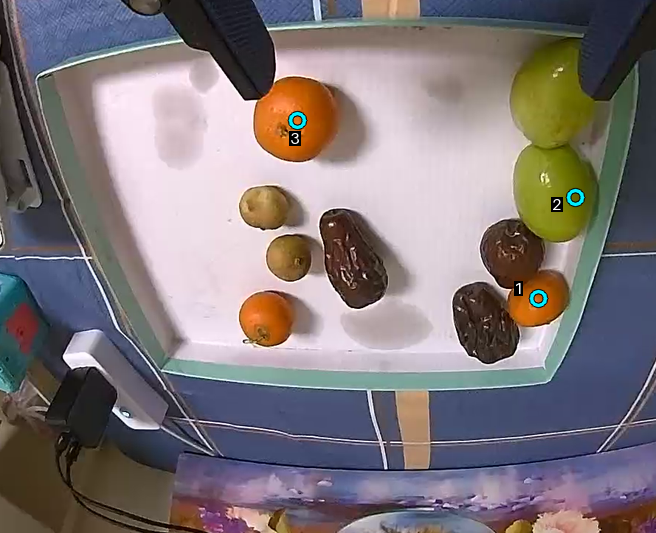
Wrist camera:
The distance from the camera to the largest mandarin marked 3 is 18.2 cm.
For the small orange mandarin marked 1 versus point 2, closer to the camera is point 2.
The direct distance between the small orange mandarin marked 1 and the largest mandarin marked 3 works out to 16.1 cm.
